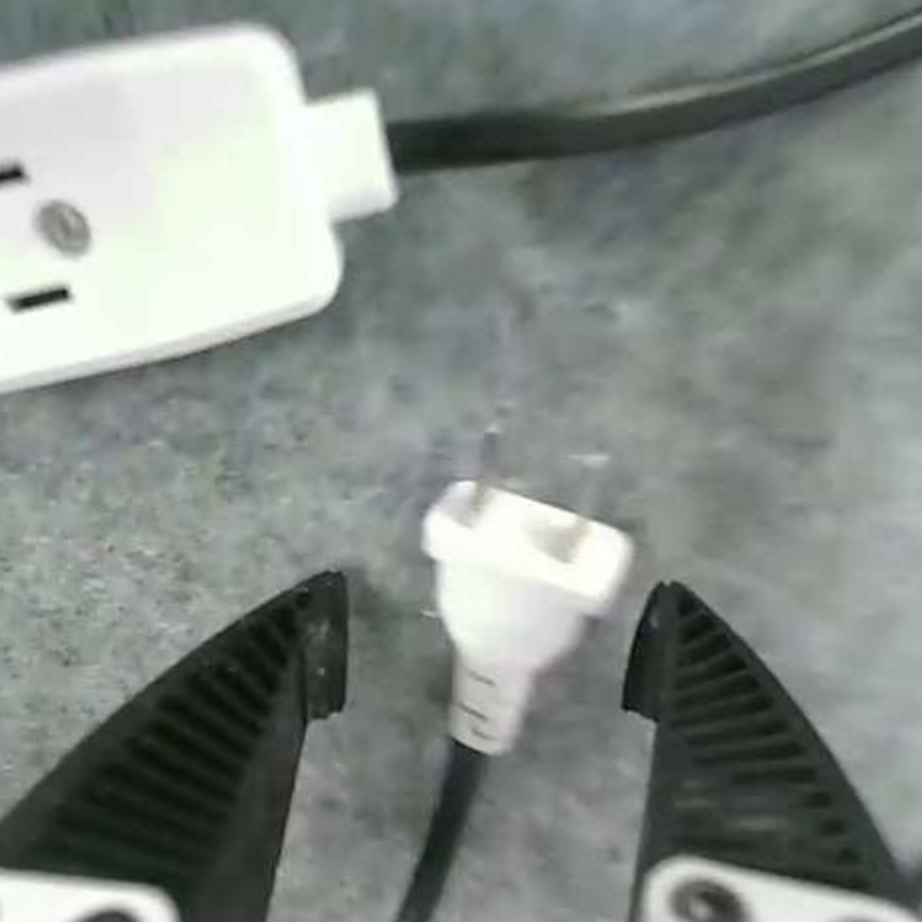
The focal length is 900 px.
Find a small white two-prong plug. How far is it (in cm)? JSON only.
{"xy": [521, 577], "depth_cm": 11.4}
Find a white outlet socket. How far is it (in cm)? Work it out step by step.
Pixel: (65, 211)
Opposite edges: (61, 56), (128, 364)
Apparent size = √((128 - 61)² + (364 - 56)²) = 315 px
Physical size ≈ 2.9 cm
Depth = focal length · physical size / apparent size = 900 · 2.9 / 315 = 8.3 cm
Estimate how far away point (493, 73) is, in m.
0.102
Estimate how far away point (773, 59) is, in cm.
10.3
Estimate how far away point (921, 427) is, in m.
0.119
